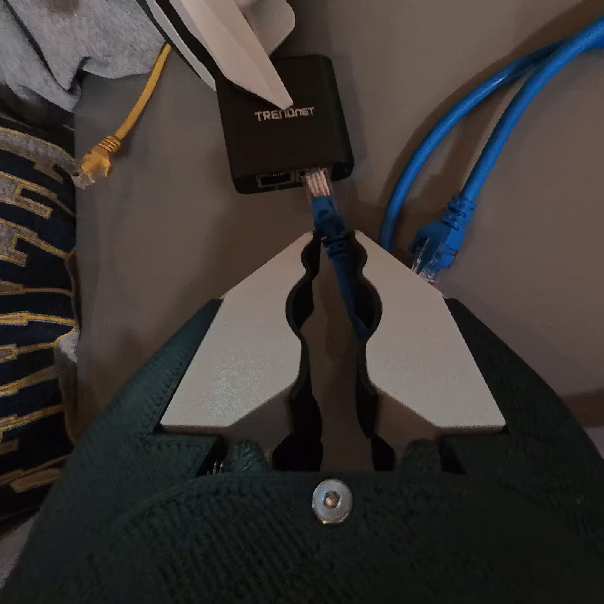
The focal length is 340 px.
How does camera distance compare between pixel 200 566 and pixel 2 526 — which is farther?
pixel 2 526

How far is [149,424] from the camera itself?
0.071 meters

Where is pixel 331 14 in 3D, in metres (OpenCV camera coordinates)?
(0.016, -0.150, 0.161)

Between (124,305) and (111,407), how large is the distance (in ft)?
0.671

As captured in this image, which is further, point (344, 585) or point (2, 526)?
point (2, 526)

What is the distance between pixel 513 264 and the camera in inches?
4.53

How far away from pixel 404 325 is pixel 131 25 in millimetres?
280

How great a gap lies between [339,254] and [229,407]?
0.279 feet

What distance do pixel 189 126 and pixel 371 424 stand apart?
8.84 inches

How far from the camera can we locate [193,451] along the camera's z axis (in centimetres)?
6.6

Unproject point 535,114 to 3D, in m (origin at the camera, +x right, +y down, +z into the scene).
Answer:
(0.086, -0.069, 0.110)

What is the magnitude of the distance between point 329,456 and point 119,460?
0.110 meters

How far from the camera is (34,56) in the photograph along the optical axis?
0.276 meters

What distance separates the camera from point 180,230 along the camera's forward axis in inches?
8.85

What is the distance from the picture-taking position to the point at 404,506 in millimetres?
52

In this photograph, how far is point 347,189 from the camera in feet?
0.508

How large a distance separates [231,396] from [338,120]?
118 mm

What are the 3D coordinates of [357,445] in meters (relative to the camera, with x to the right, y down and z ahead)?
(0.025, 0.059, 0.150)

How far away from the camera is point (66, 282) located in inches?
11.31

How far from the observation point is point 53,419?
27.3 centimetres
